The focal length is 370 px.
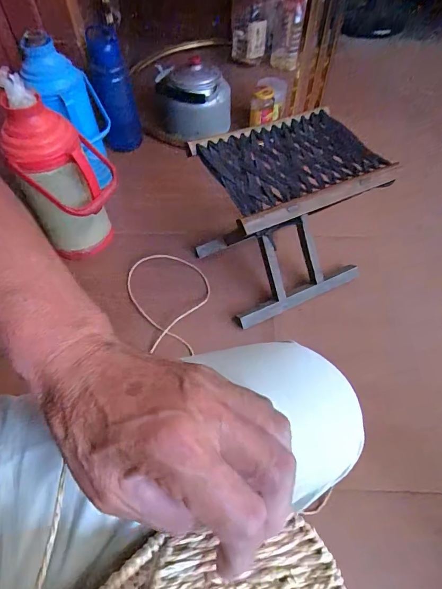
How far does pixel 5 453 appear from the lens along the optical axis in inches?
10.08

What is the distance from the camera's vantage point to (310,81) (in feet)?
3.925

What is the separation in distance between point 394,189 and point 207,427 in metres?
0.960

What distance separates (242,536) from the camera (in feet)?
0.536

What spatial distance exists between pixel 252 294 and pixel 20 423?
2.025 feet

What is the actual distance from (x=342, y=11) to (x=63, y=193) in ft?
2.939

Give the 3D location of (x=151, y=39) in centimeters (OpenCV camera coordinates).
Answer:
(-27.4, -101.0, 146.8)

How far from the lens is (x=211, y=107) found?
1.110m

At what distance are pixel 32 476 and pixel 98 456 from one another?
0.105m

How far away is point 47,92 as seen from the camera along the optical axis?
2.694ft

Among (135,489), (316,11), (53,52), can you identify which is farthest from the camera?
(316,11)

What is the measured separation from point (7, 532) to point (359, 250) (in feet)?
2.902

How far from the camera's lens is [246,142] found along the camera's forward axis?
69.6 centimetres

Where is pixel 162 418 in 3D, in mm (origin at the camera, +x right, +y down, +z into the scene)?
(-27, 58, 172)

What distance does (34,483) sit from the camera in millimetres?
247

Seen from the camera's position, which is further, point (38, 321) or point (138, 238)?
point (138, 238)

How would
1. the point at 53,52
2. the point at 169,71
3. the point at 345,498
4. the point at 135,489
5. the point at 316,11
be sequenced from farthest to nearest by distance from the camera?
the point at 169,71 > the point at 316,11 > the point at 53,52 > the point at 345,498 > the point at 135,489

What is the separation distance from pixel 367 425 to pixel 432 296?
1.232 ft

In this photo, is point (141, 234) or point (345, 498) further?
point (141, 234)

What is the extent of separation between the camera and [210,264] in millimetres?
948

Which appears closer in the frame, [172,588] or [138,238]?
[172,588]

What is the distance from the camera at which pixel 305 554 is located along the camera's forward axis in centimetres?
22.4

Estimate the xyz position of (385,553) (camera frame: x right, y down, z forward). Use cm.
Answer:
(25.0, 39.4, 56.3)
